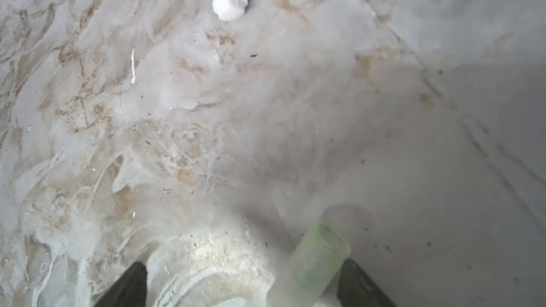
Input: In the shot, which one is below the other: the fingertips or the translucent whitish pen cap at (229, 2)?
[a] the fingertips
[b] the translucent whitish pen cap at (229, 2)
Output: [a] the fingertips
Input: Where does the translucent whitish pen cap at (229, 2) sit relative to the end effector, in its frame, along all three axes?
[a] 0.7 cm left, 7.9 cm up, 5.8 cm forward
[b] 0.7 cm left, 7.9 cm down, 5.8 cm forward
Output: [a] 0.7 cm left, 7.9 cm up, 5.8 cm forward
